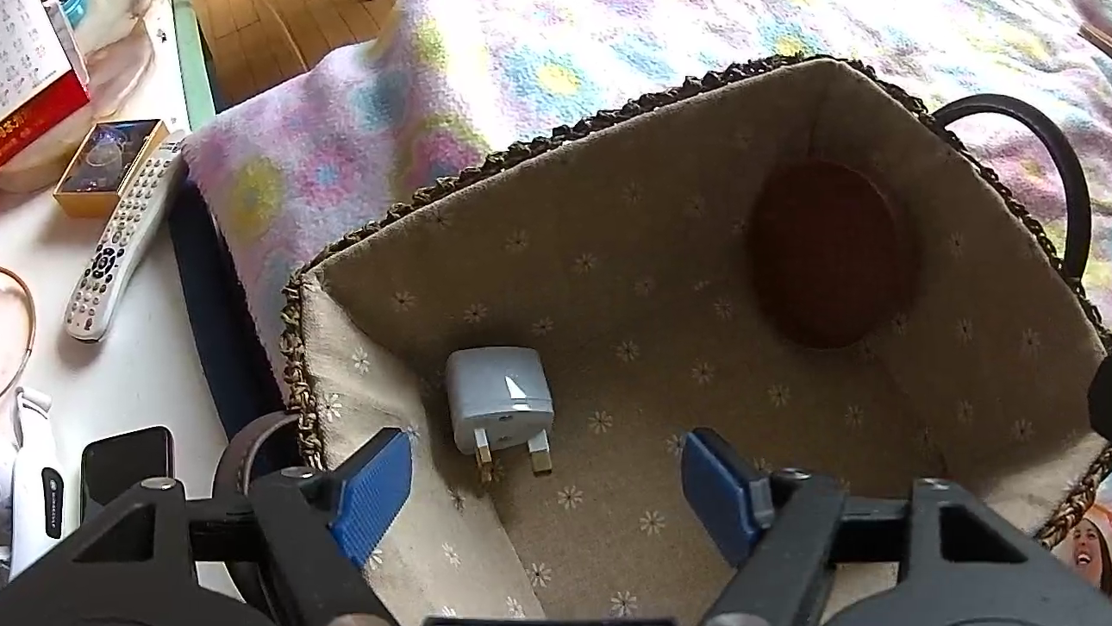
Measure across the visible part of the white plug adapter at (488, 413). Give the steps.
Physical span ~ 3.7 cm
Endpoints: (450, 418), (554, 406)
Span in pixels = sqrt((554 - 450)**2 + (418 - 406)**2) = 105 px
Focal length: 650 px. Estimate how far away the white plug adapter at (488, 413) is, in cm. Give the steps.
Distance from the camera = focal length * physical span / span in pixels = 650 * 3.7 / 105 = 22.9 cm
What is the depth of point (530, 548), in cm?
22.7
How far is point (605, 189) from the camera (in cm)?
22.6
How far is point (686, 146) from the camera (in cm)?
22.6
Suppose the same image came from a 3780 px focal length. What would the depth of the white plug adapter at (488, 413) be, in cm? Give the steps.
Distance from the camera = focal length * physical span / span in pixels = 3780 * 3.7 / 105 = 133.2 cm
